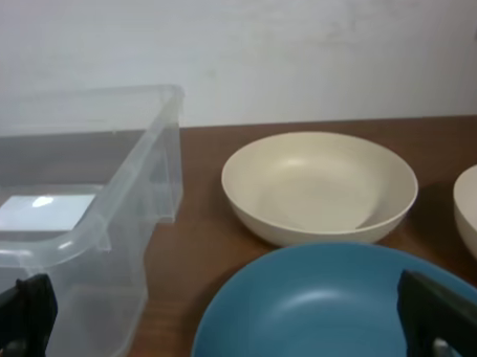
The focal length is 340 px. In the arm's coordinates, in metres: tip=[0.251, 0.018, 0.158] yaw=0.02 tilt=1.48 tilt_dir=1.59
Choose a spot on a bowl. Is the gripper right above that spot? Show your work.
Bowl: pixel (320, 187)
Going straight down, the gripper lands: below the image
Error right in the image ≈ 0.112 m
Error up in the image ≈ 0.287 m
Image right, in the arm's axes = (cos(yaw), sin(yaw)) = (cos(0.02), sin(0.02)) = (1.000, 0.020)
Image up, in the arm's axes = (-sin(yaw), cos(yaw)) = (-0.020, 1.000)
Move = error right × image right + error up × image up = 0.112 × (1.000, 0.020) + 0.287 × (-0.020, 1.000) = (0.106, 0.289) m
Goal = tip + move = (0.251, 0.018) + (0.106, 0.289) = (0.357, 0.307) m
Length of the move = √(0.106² + 0.289²) = 0.308 m
Lined up (within 0.02 m)? 0.308 ≥ 0.02, so no
